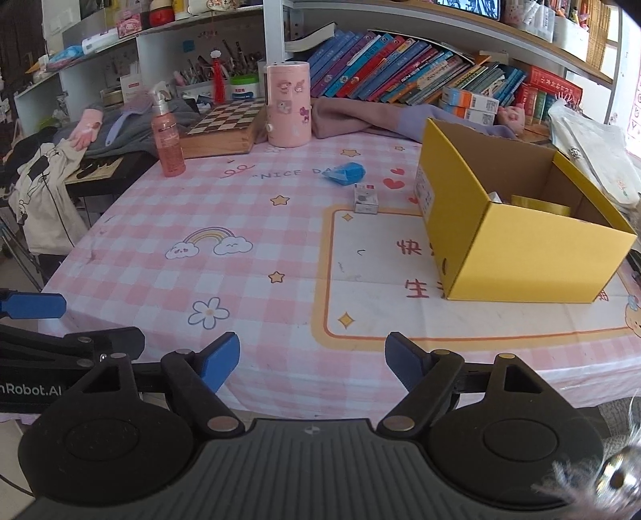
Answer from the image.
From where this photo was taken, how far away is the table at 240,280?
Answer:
About 30.3 cm from the camera.
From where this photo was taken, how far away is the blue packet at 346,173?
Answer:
About 42.6 cm from the camera.
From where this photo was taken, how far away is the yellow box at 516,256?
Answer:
About 22.7 cm from the camera.
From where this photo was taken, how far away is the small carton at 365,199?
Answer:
About 38.0 cm from the camera.
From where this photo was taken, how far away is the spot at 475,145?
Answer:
About 35.8 cm from the camera.
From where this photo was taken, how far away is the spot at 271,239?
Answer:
About 34.7 cm from the camera.
